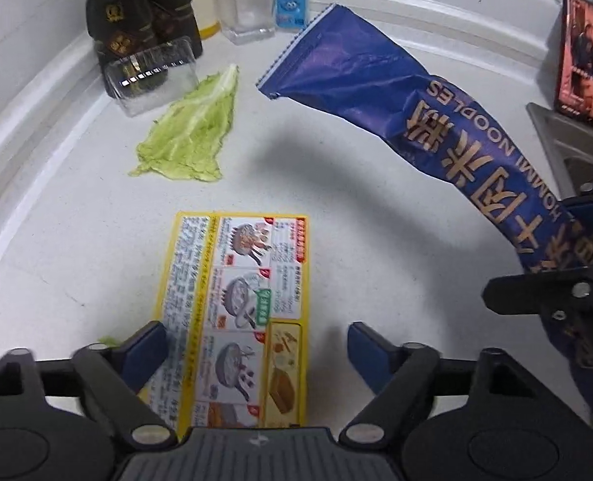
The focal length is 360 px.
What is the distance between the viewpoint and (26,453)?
38 millimetres

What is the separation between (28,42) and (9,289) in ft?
0.627

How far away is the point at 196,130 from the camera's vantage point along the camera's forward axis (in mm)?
247

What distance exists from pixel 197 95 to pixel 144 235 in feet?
0.455

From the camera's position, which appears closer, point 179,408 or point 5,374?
point 5,374

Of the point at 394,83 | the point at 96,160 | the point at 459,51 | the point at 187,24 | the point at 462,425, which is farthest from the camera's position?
the point at 459,51

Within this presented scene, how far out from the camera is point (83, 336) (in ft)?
0.532

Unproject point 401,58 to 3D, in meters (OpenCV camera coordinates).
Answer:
(0.042, -0.071, 0.122)

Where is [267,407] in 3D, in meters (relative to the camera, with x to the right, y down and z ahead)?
(-0.012, 0.077, 0.150)

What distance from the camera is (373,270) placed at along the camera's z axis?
7.66 inches

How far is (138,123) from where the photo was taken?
10.16 inches

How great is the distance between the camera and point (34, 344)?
0.155 meters

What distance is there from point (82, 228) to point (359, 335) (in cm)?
18.1

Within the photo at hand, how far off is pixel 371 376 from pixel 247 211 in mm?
129

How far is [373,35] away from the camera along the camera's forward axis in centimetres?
12.4

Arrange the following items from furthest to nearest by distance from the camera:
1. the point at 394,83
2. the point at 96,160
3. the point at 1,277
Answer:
the point at 96,160, the point at 1,277, the point at 394,83

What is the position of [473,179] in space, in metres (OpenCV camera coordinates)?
(0.061, -0.021, 0.111)

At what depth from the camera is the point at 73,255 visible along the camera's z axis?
0.619ft

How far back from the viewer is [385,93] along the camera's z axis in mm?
118

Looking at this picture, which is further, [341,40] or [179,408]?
[179,408]

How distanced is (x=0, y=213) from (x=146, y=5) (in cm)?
20.5

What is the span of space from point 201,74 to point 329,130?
141mm

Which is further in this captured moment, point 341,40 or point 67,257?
point 67,257
